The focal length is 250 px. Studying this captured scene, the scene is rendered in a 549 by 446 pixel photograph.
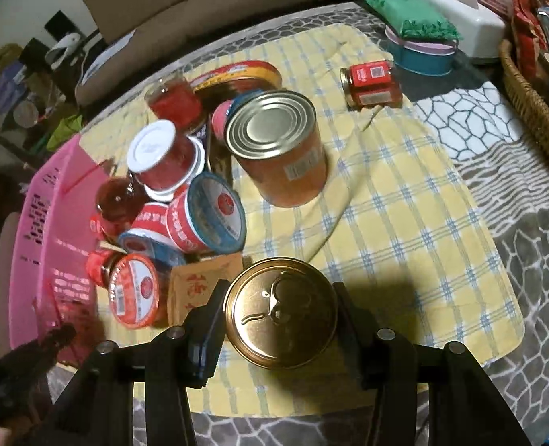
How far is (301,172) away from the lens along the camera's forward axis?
189 millimetres

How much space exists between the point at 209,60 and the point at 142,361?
49.7 cm

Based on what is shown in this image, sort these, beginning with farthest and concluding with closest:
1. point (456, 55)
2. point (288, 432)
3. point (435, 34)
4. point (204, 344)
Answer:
point (456, 55), point (435, 34), point (288, 432), point (204, 344)

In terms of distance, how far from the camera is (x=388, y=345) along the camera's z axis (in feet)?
0.22

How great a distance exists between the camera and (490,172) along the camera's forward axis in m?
0.18

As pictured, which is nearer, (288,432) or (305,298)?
(305,298)

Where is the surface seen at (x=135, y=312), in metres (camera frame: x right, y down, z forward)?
(-0.131, 0.084, 0.196)

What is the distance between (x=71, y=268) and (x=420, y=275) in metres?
0.39

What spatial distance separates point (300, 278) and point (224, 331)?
0.04m

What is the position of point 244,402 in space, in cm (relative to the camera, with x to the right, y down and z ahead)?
(-2.8, 15.6, 17.4)

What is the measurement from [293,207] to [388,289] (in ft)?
0.37

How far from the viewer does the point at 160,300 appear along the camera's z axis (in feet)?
0.64

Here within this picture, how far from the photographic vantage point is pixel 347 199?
21.0 cm

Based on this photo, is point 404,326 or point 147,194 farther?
point 147,194

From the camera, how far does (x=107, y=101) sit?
0.82 m

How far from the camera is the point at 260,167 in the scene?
17.7 cm

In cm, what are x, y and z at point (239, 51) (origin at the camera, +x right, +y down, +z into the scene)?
(-6.8, -31.9, 37.8)

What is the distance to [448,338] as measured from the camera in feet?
0.48

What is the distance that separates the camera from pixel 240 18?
0.68 meters

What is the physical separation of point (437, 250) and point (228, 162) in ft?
0.76

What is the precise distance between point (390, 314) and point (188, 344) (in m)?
0.16

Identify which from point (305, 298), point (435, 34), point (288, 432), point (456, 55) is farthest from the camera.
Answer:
point (456, 55)

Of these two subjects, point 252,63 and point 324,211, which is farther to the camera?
point 252,63
